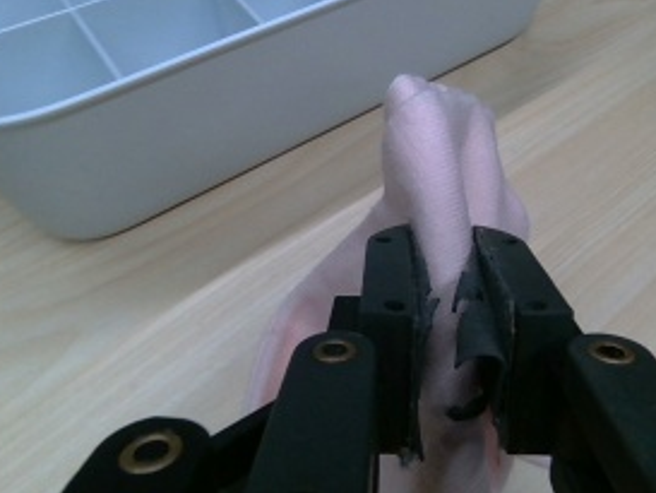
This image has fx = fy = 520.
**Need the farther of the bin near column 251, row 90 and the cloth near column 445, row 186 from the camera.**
The bin

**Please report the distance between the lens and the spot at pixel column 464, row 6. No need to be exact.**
25 cm

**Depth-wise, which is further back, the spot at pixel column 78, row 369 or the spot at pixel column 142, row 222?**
The spot at pixel column 142, row 222

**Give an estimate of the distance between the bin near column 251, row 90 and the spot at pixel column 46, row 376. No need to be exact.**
13 cm

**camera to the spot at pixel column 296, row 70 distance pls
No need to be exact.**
22 cm

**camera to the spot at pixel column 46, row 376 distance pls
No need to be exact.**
21 cm

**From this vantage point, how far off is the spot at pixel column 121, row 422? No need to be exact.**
20 cm

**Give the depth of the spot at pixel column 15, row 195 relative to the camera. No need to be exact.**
20 cm

